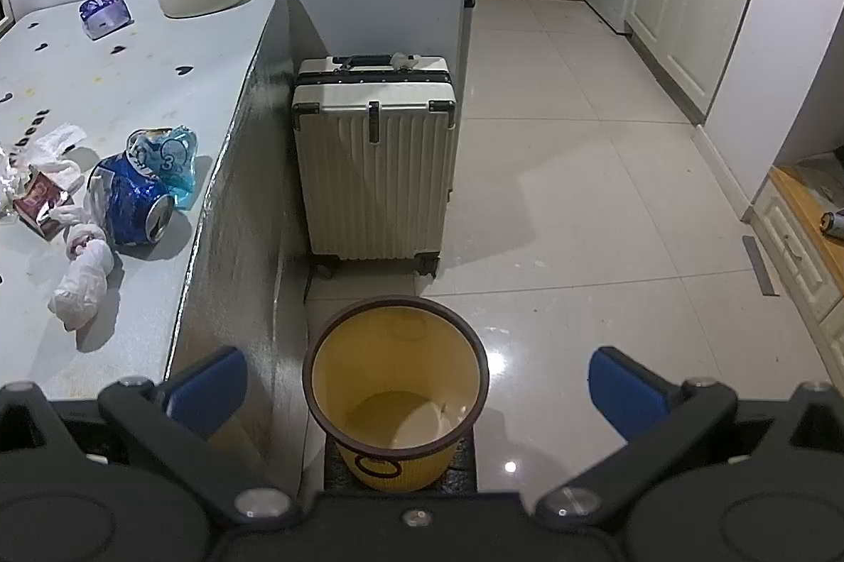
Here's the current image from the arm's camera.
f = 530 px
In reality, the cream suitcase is 342mm wide.
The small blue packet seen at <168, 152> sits 529mm from the camera.
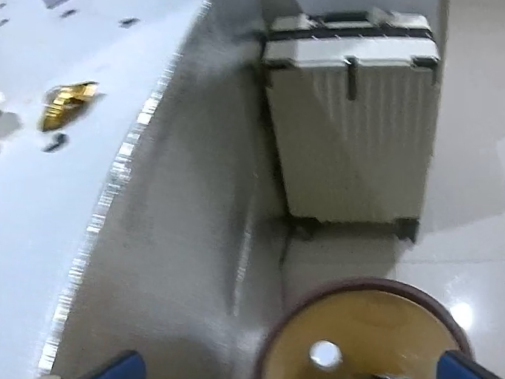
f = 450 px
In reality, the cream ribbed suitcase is 336mm wide.
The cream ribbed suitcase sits 814mm from the camera.
